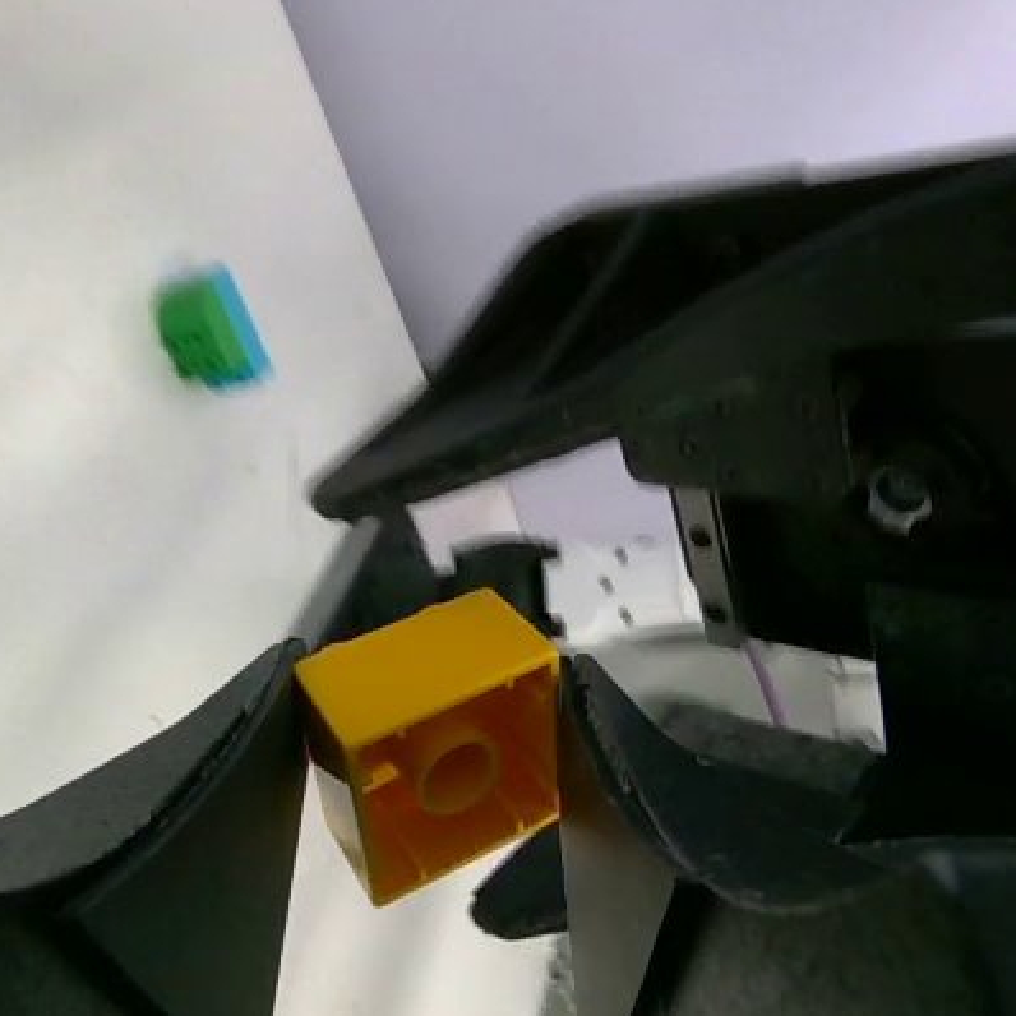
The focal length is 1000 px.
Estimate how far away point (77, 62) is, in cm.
48.7
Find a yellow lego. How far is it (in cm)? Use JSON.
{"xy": [432, 708], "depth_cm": 12.5}
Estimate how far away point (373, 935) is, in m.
0.67
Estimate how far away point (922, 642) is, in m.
0.19
